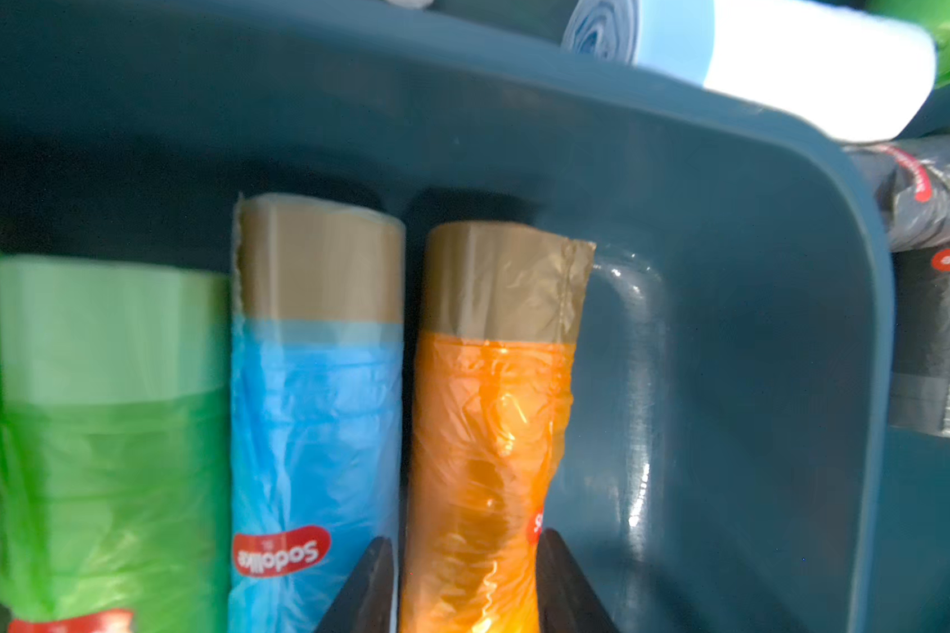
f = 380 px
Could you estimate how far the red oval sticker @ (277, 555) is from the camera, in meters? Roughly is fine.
0.09 meters

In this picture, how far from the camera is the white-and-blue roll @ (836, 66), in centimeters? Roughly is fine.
13 centimeters

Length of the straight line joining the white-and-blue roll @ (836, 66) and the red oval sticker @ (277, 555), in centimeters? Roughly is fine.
22 centimeters

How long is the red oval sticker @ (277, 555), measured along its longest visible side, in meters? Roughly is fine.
0.02 meters

